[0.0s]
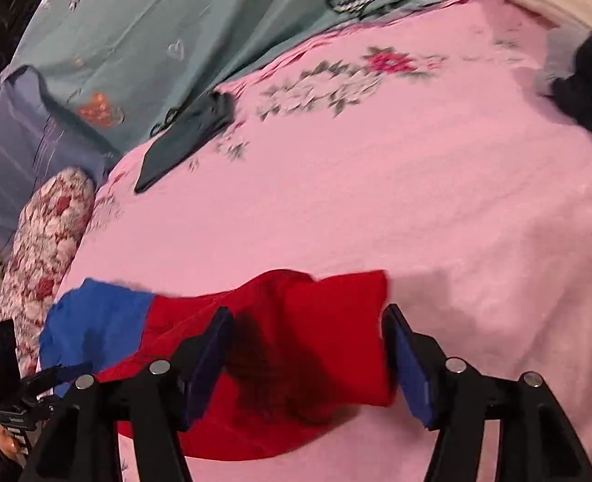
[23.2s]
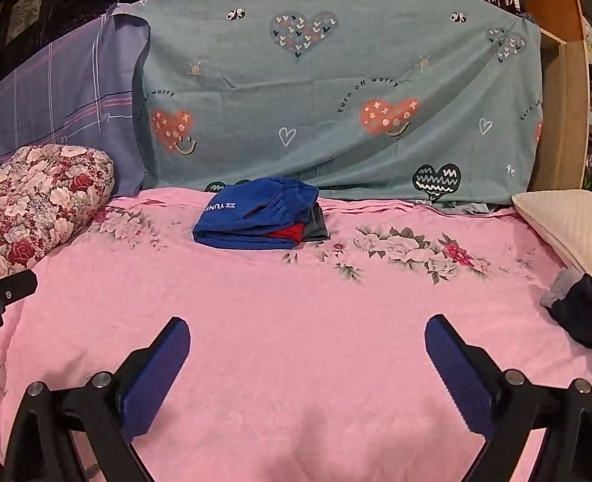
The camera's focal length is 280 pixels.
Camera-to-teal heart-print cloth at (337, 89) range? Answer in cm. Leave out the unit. 64
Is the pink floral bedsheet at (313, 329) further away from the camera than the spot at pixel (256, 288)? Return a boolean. false
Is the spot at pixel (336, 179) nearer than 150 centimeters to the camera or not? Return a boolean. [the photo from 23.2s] true
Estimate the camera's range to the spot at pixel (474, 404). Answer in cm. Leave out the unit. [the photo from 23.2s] 6
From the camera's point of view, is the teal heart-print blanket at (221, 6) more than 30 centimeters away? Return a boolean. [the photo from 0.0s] true
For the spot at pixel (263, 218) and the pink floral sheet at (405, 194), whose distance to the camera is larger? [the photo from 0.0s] spot at pixel (263, 218)
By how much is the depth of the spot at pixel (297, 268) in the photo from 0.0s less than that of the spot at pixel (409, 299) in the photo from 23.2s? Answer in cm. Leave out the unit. 20
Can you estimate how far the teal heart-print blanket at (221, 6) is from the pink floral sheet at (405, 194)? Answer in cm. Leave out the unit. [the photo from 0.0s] 58
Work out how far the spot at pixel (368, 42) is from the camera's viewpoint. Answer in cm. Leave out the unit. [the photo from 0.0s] 38
